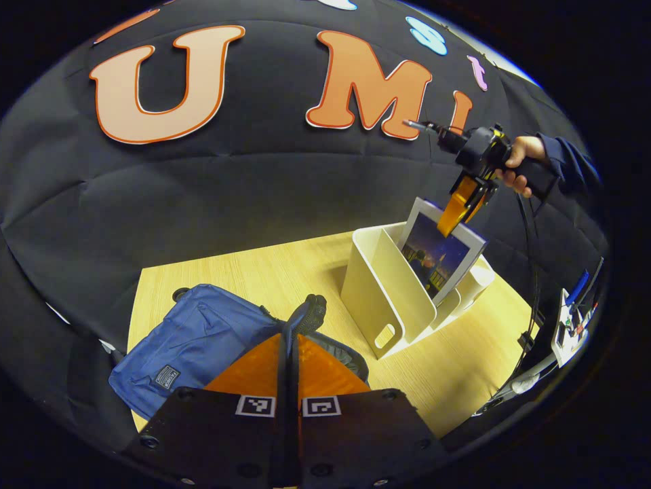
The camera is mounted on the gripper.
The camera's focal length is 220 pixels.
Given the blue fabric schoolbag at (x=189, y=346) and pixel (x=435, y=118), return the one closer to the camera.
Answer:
Pretty sure it's the blue fabric schoolbag at (x=189, y=346).
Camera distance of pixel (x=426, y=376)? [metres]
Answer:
The camera is 0.34 metres from pixel (x=426, y=376).
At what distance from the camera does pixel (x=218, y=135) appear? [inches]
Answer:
It's 14 inches away.
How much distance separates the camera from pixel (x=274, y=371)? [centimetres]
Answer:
9 centimetres, roughly.
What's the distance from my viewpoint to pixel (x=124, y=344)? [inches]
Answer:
Depth: 19 inches.
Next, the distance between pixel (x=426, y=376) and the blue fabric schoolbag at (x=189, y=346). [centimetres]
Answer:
47 centimetres or so.
